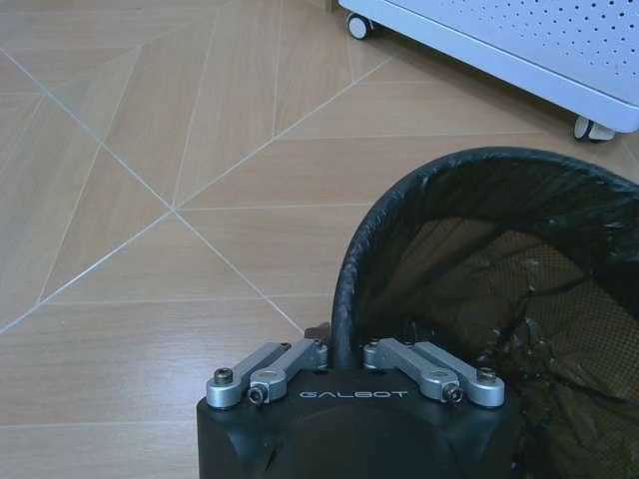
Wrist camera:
Q1. Find the distance between the point at 114,226 and the camera. In meters, please.
A1. 0.529 m

Q2. Less than 0.4 m between the lens and the point at 462,106? (Y/N)
A2. N

Q3. From this vantage point, how far off is the point at 107,162? In meters, please.
A3. 0.596 m

Q4. please estimate depth for the point at 182,320
In meters, please.
A4. 0.454 m

Q5. Compute the depth of the point at 194,215 in camera coordinates. In meters, please.
A5. 0.536 m

